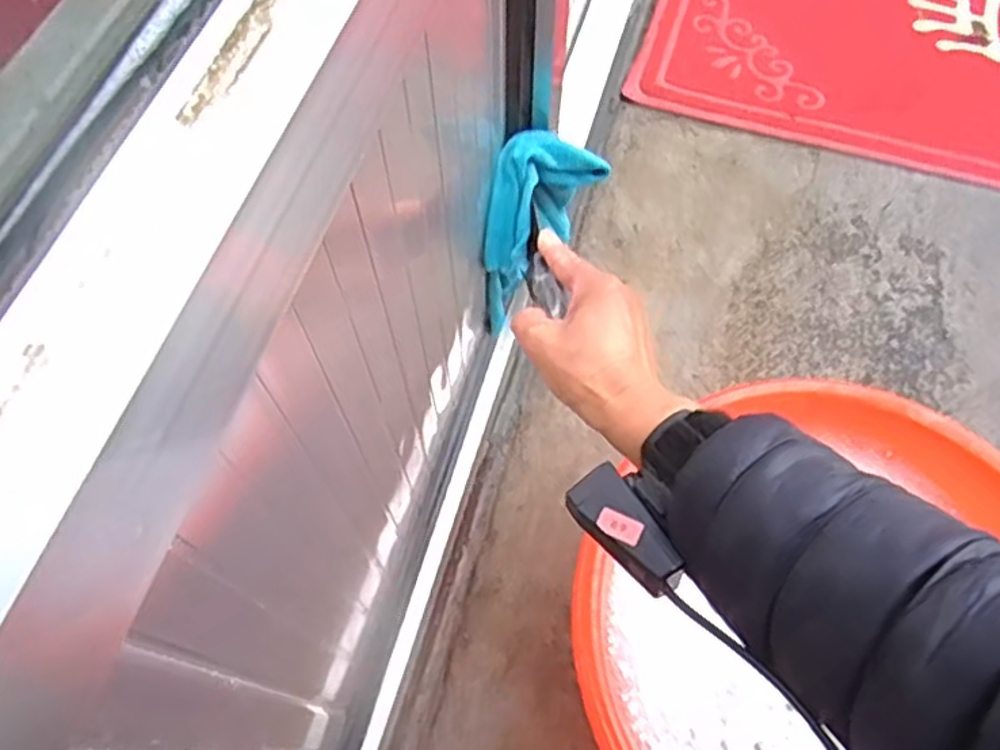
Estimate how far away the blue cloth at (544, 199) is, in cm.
58.0
